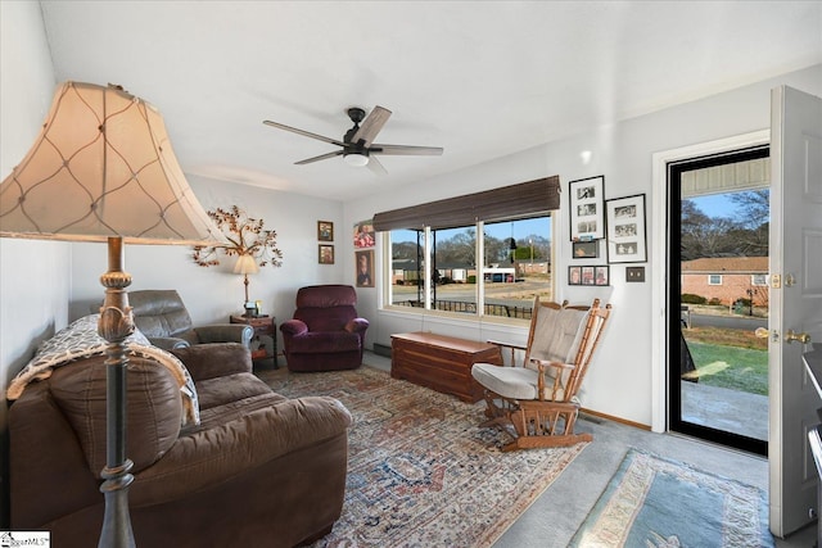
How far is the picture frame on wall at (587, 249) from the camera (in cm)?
299.2
